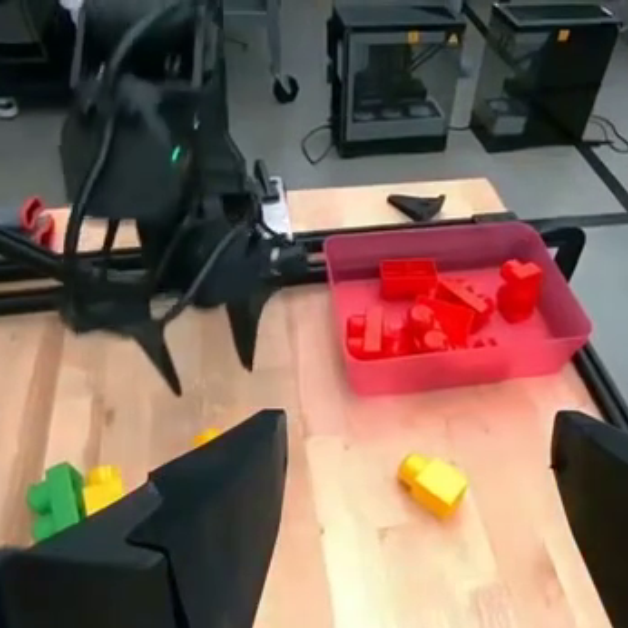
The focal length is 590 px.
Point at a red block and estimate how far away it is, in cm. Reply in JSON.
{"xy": [407, 273], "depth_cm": 67.6}
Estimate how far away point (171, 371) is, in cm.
44.0
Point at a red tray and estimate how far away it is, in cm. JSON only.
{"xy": [471, 251], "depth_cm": 71.2}
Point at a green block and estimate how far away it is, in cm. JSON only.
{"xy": [55, 492], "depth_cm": 47.4}
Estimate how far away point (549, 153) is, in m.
2.637
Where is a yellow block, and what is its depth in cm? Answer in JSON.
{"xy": [434, 481], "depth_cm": 50.6}
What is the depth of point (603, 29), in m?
2.368
